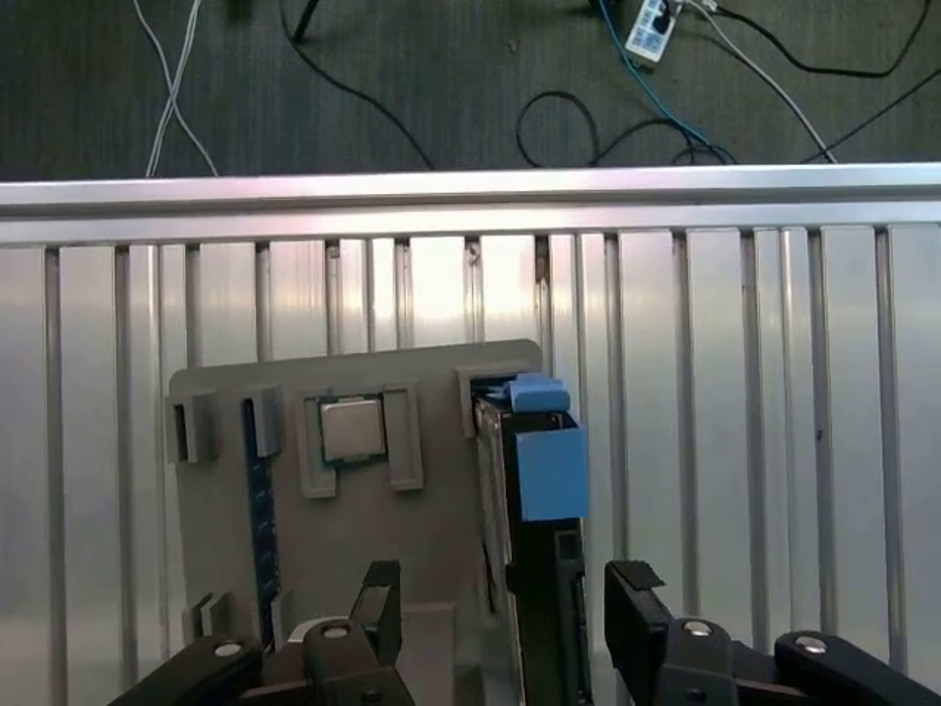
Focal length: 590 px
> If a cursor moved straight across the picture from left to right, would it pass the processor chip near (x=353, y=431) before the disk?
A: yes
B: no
A
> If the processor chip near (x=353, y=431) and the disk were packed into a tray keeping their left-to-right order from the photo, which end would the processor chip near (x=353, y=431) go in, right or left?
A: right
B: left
B
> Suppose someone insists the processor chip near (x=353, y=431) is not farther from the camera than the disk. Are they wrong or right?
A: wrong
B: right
A
